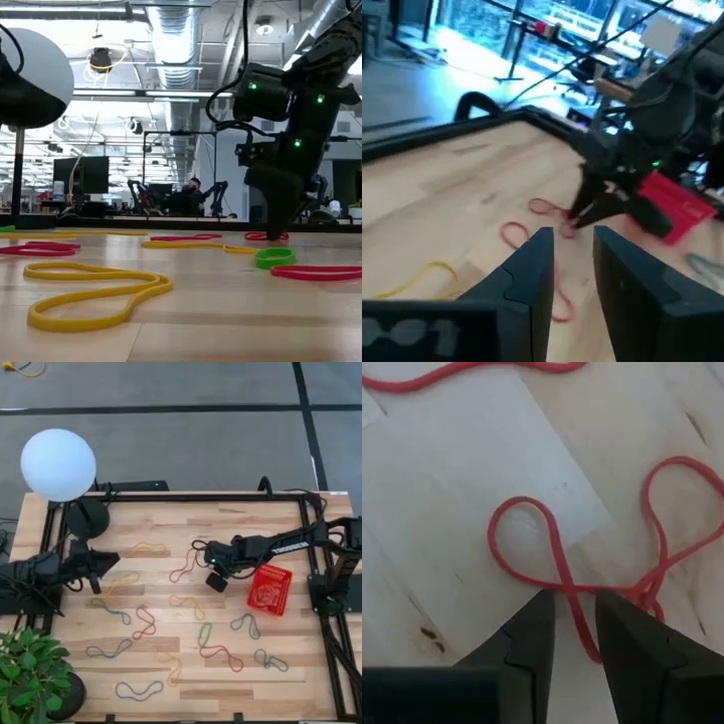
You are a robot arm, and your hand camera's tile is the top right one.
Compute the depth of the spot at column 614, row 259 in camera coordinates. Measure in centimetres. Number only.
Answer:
8.1
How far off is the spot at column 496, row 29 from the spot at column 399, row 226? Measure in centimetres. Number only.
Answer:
436.4
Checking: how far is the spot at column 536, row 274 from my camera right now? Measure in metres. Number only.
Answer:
0.071
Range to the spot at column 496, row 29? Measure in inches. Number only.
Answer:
165.2
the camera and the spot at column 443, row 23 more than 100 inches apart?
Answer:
yep
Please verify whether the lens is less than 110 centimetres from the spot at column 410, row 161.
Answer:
yep
